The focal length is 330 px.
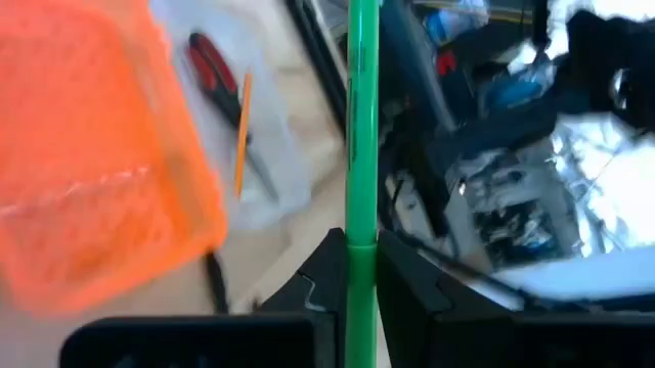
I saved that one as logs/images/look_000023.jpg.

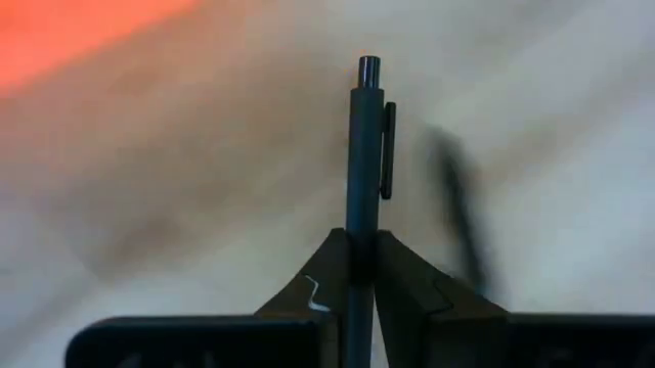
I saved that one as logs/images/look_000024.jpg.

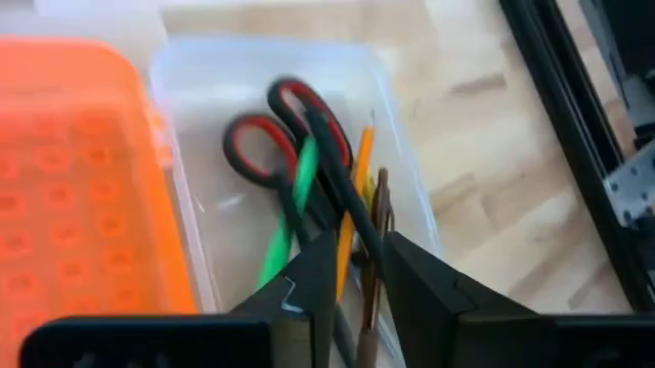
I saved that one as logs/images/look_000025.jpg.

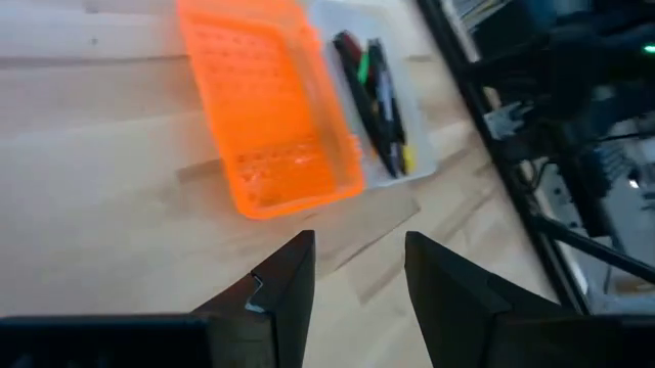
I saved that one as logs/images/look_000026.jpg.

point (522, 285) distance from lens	54 cm
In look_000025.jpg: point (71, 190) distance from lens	17 cm
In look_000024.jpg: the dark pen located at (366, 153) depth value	10 cm
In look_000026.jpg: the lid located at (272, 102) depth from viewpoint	35 cm
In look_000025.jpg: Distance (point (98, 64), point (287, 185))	13 cm
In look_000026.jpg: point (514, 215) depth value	62 cm
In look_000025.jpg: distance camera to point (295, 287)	7 cm
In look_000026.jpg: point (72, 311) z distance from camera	19 cm
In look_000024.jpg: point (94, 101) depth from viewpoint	12 cm
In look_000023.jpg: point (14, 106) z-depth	20 cm
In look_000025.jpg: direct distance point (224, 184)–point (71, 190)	8 cm
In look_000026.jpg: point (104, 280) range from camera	21 cm
